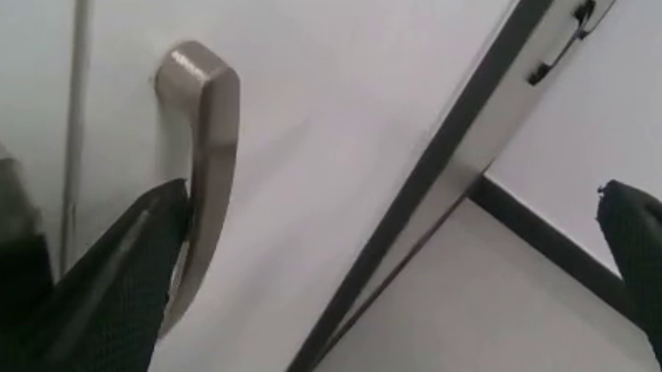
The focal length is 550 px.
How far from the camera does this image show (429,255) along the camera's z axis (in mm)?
1189

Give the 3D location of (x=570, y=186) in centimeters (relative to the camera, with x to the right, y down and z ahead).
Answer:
(55.0, 0.2, 124.1)

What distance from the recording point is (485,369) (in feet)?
3.334

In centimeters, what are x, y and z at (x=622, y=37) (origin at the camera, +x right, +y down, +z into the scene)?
(58.2, -29.6, 108.7)

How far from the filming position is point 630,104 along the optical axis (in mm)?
1112

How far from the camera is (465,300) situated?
1.130m

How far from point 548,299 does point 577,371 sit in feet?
0.607

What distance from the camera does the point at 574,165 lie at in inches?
48.09

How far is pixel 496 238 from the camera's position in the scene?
4.384ft

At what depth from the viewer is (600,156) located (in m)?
1.188

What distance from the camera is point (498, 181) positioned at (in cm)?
132.2

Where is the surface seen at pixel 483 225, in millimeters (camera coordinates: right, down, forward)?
(381, 99, 1357)

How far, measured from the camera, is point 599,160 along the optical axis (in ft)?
3.914
